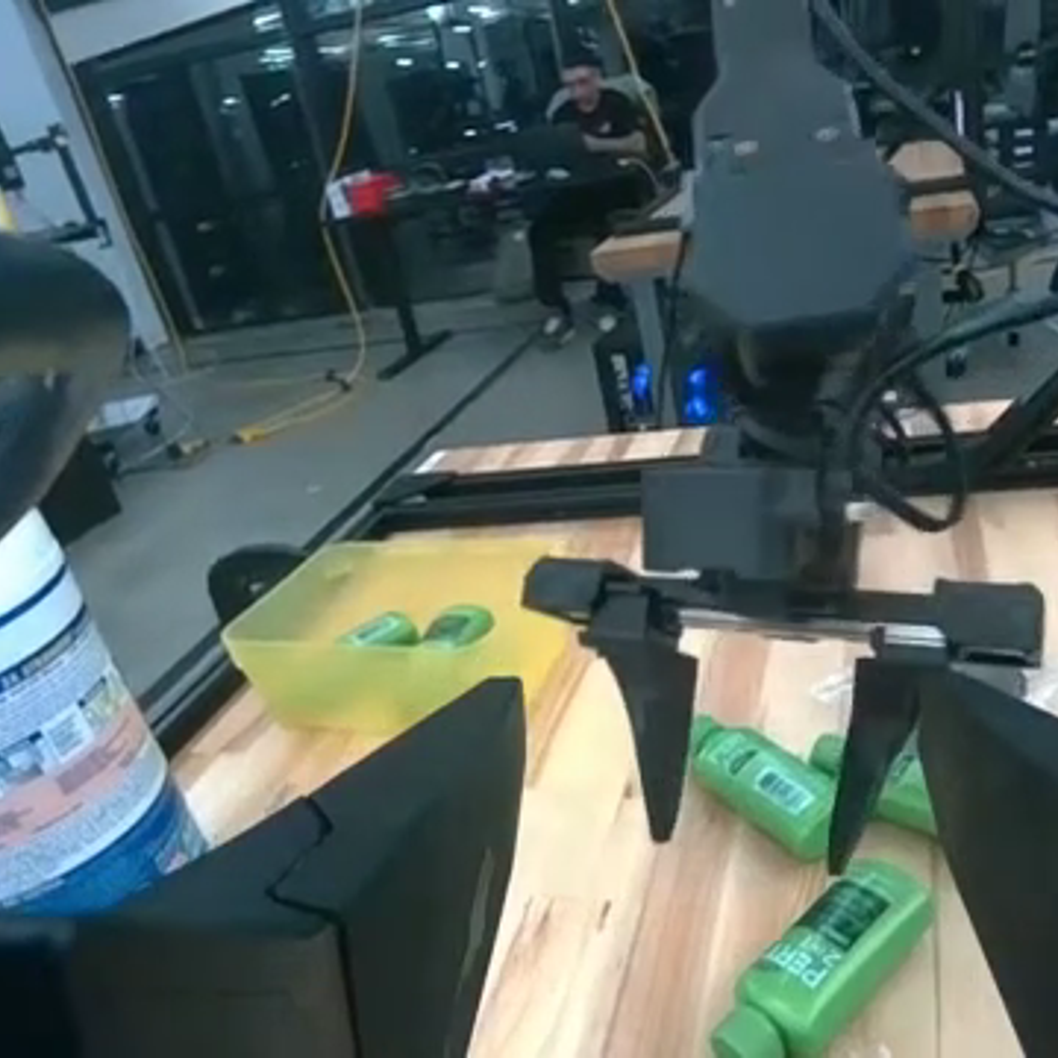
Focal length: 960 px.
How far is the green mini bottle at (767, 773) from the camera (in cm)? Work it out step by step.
True size: about 3.6 cm
Endpoints: (741, 813), (784, 749)
Size in the image = sqrt((784 - 741)^2 + (813 - 749)^2) = 77 px
Depth = focal length * true size / size in the image = 960 * 3.6 / 77 = 44.9 cm
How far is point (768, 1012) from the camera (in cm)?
33.5
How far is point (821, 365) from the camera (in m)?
0.286
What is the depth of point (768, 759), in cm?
44.8
